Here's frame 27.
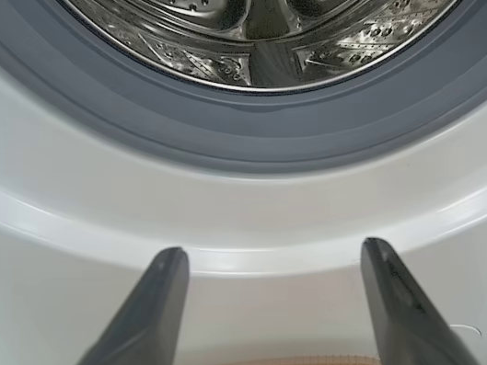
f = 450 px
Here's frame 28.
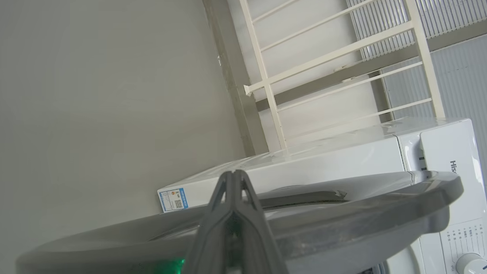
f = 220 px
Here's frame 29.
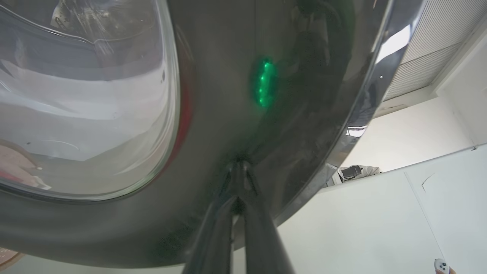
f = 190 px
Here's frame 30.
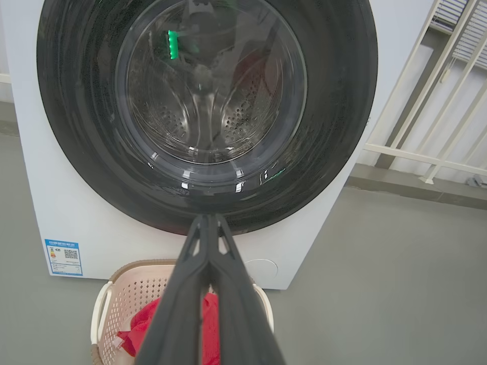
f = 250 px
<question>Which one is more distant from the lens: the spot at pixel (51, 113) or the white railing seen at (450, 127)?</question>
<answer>the white railing seen at (450, 127)</answer>
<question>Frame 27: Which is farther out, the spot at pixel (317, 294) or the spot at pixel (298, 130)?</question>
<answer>the spot at pixel (317, 294)</answer>
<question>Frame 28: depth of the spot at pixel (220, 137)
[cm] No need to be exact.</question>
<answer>109 cm</answer>
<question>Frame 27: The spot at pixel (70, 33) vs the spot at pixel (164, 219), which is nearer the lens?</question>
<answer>the spot at pixel (70, 33)</answer>
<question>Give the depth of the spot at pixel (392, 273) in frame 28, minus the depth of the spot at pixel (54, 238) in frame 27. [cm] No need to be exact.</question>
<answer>16 cm</answer>
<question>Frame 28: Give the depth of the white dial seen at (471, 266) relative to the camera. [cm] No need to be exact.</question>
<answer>38 cm</answer>
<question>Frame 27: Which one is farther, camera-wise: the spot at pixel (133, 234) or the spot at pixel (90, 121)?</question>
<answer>the spot at pixel (133, 234)</answer>
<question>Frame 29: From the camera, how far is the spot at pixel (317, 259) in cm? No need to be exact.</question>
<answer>114 cm</answer>
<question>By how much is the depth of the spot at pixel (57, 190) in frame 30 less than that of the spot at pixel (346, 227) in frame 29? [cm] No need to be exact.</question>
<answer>76 cm</answer>
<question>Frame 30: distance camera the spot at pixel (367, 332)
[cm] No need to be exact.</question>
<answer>60 cm</answer>
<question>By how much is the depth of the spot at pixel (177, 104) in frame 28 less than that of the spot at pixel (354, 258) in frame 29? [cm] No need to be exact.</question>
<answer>22 cm</answer>
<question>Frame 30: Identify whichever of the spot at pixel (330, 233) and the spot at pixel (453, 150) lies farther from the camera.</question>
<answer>the spot at pixel (453, 150)</answer>
